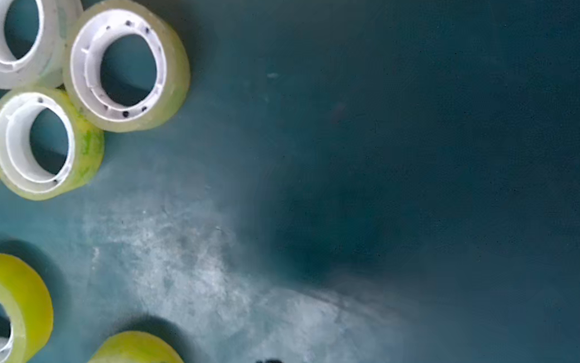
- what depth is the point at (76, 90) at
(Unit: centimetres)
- 12.3 centimetres.
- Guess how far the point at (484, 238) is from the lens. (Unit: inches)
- The camera is 5.8 inches from the point at (484, 238).
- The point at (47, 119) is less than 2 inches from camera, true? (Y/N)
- N
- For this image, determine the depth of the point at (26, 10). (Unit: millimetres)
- The camera is 137 millimetres from the point at (26, 10).
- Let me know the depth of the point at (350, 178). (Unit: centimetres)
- 14.6 centimetres, roughly.
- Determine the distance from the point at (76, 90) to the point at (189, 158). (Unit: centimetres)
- 4.8 centimetres or so.
